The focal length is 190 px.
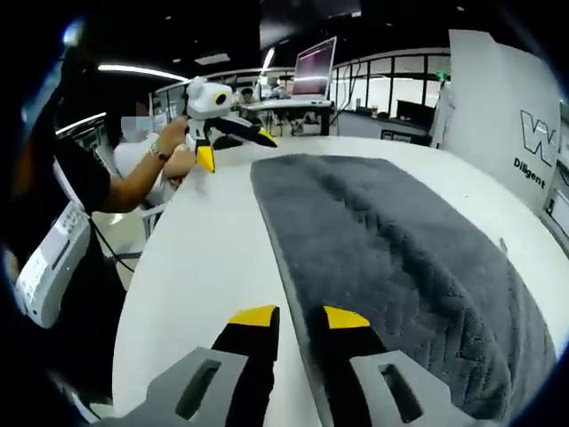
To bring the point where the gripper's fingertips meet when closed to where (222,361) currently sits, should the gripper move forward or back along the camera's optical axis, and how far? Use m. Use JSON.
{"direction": "back", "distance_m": 0.073}

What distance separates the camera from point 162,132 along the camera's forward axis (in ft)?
0.98

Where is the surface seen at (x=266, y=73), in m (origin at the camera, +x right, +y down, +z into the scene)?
(-0.993, -5.177, 5.014)

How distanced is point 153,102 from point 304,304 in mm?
8166

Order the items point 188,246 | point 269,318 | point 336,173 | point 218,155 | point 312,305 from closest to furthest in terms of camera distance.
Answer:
point 269,318, point 312,305, point 188,246, point 336,173, point 218,155

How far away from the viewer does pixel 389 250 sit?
0.563 feet

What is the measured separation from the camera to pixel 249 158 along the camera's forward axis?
0.41m

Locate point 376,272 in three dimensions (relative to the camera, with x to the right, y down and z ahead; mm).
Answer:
(72, 45, 151)

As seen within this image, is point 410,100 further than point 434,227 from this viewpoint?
Yes

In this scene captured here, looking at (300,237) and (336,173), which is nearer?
(300,237)

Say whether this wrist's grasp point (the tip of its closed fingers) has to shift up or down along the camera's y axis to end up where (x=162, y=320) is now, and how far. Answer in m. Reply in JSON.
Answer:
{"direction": "down", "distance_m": 0.025}

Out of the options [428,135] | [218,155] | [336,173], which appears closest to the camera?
[336,173]

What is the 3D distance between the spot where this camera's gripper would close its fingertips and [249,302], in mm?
48

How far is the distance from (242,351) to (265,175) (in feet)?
0.96

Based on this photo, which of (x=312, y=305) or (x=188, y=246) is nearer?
(x=312, y=305)

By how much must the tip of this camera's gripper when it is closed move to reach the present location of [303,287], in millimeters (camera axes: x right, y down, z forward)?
(-4, -3, 15)

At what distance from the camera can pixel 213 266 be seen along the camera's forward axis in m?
0.16

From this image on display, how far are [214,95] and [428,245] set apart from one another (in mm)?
396

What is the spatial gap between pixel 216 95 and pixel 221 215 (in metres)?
0.23

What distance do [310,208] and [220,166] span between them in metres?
0.25

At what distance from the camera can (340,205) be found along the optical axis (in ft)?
0.79

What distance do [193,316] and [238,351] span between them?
8.0cm

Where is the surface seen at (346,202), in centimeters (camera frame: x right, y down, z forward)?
(6.9, -2.6, 24.4)

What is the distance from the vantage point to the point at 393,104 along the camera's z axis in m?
3.27

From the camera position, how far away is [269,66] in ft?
15.86

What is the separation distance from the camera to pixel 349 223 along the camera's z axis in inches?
8.19

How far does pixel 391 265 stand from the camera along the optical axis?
0.511 ft
